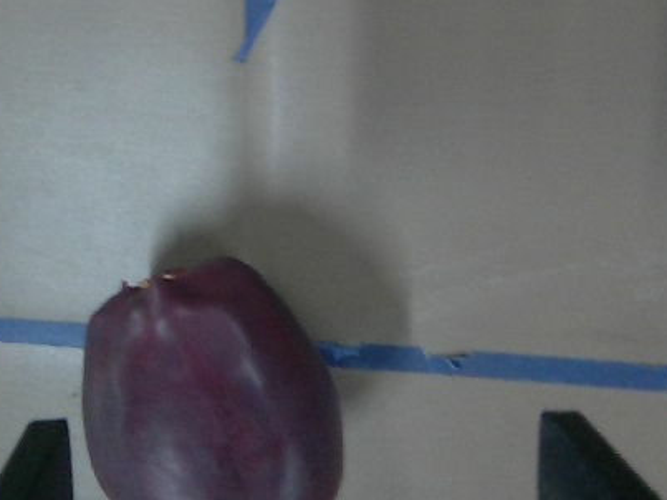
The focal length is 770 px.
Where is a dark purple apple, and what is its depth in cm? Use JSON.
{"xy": [209, 391], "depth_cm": 21.4}
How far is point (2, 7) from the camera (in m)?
0.247
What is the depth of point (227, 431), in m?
0.211
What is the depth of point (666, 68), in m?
0.222
